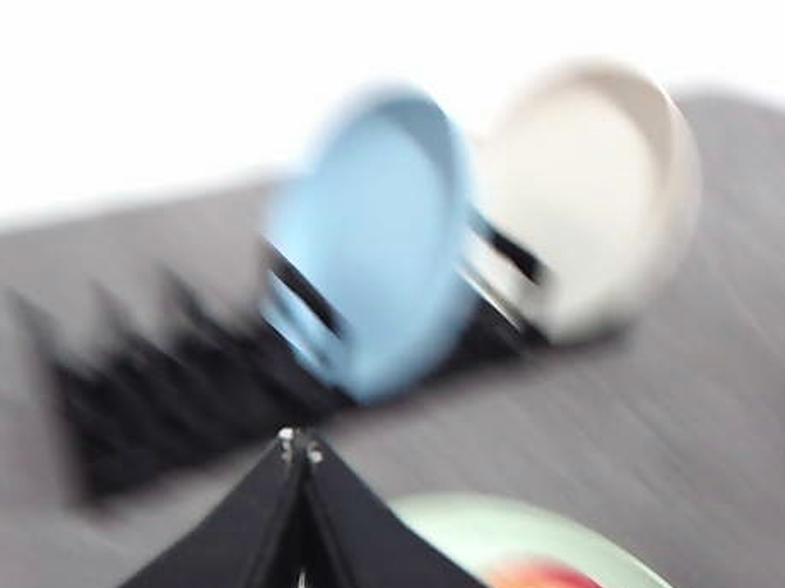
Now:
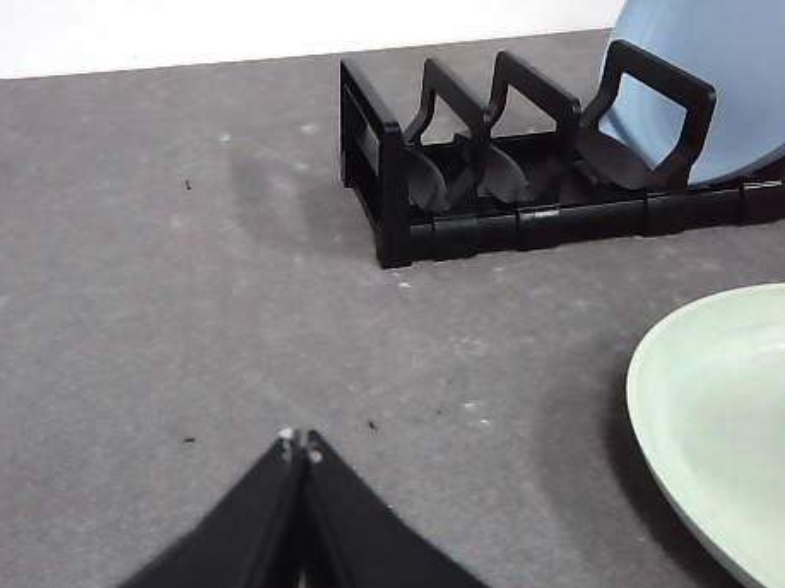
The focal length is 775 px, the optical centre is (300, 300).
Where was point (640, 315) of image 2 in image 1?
hidden
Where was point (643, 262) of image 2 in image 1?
hidden
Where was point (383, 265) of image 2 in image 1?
[76, 517]
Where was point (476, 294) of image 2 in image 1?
[159, 540]
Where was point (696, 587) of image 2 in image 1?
out of view
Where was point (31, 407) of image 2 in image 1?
out of view
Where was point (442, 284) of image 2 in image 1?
[129, 532]
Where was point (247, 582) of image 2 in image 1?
on the gripper
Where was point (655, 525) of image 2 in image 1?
out of view
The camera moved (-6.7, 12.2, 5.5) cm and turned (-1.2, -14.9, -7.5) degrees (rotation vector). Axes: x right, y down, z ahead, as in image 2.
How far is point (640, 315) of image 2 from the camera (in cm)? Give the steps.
In image 1: hidden, so can't triangulate
Estimated depth ≈ 36.1 cm
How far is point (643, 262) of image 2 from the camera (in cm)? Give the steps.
In image 1: hidden, so can't triangulate
Estimated depth ≈ 40.2 cm
